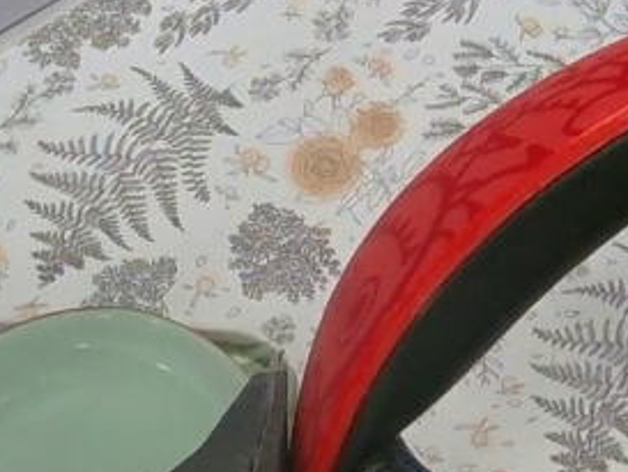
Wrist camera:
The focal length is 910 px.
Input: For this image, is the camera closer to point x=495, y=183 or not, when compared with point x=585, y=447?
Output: yes
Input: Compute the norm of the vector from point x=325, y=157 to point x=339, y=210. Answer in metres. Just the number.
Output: 0.034
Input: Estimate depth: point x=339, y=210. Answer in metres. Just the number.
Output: 0.514
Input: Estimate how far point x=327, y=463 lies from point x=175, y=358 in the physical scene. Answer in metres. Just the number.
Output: 0.363
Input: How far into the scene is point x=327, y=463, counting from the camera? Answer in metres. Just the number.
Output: 0.101
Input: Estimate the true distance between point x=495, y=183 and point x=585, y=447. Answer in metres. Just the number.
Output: 0.401
